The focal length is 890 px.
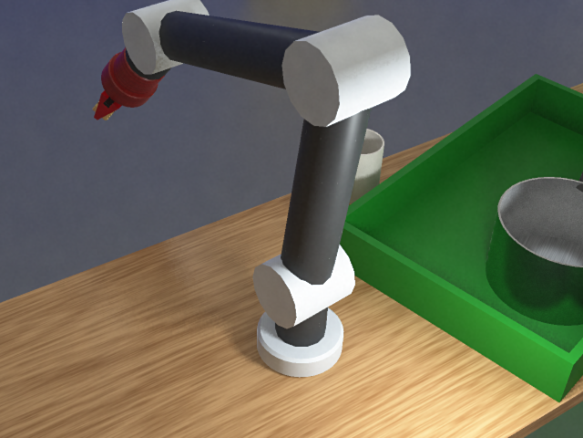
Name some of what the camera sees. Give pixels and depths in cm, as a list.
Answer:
- pot (566,237): 138.7 cm

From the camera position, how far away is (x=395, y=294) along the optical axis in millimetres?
1275

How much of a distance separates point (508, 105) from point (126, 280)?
754 millimetres

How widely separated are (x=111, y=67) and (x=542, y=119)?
0.816 meters

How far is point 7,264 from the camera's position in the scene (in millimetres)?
2430

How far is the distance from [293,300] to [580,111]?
807 millimetres

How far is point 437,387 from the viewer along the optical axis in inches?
45.75

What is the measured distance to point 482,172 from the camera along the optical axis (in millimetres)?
1526

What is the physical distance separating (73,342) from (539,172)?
2.736 ft

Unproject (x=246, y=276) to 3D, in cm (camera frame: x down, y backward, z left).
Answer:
(8.5, -130.8, 6.6)

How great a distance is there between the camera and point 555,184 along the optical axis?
1335 millimetres

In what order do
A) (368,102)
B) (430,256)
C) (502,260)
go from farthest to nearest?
(430,256)
(502,260)
(368,102)

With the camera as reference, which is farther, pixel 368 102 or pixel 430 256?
pixel 430 256

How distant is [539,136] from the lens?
162.1 cm

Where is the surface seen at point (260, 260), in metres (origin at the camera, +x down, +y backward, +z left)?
(0.062, -1.337, 0.046)

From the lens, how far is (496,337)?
117.3cm

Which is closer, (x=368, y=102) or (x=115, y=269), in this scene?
(x=368, y=102)

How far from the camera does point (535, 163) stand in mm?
1554
